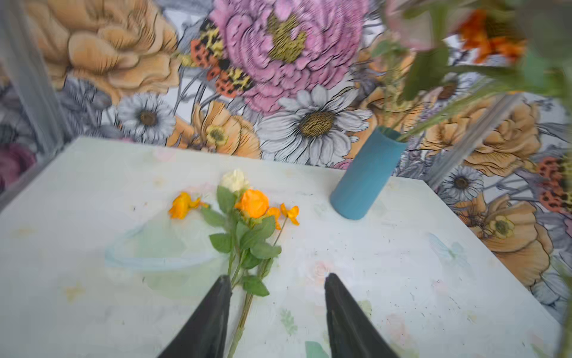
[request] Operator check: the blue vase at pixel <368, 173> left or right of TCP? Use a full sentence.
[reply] To line up with the blue vase at pixel <368, 173>, the gripper must shift right.
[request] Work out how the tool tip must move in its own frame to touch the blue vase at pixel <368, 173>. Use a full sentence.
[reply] The gripper should go 20.3 cm to the right, 11.3 cm down and 33.1 cm forward.
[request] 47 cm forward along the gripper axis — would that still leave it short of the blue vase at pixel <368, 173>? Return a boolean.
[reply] False
